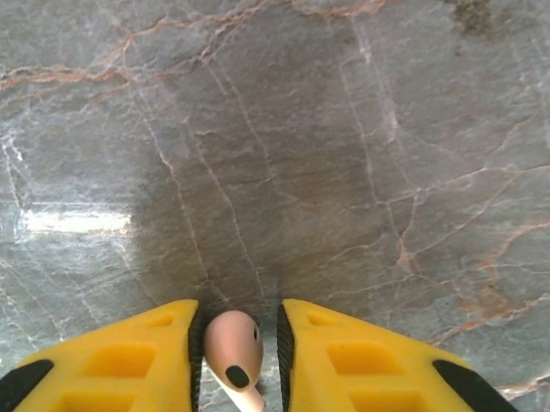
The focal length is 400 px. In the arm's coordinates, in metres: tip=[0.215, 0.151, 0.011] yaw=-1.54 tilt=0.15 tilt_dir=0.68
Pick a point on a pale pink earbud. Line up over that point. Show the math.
Pale pink earbud: pixel (232, 337)
Where the gripper would land: (241, 317)
Error right in the picture ≈ -0.002 m
Error up in the picture ≈ 0.001 m
Picture right, in the arm's axes = (cos(yaw), sin(yaw)) = (cos(-1.54), sin(-1.54)) = (0.031, -1.000)
Picture up, in the arm's axes = (-sin(yaw), cos(yaw)) = (1.000, 0.031)
Move = error right × picture right + error up × picture up = -0.002 × (0.031, -1.000) + 0.001 × (1.000, 0.031) = (0.001, 0.002) m
New position = tip + move = (0.215, 0.151) + (0.001, 0.002) = (0.216, 0.153) m
Distance to move = √(0.001² + 0.002²) = 0.002 m
Lined up already (within 0.02 m)? 0.002 < 0.02, so yes
